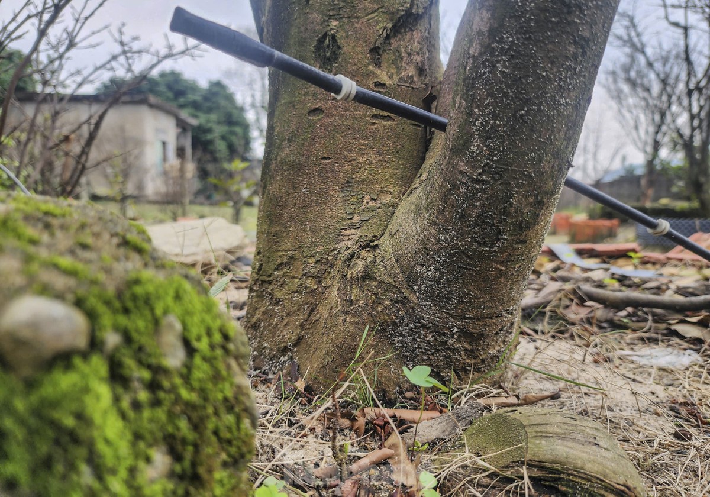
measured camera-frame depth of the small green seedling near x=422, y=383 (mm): 409
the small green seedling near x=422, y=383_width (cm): 3.6
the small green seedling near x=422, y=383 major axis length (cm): 6.6
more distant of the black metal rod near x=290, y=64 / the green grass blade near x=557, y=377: green grass blade
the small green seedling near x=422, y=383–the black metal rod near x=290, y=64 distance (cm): 27.6
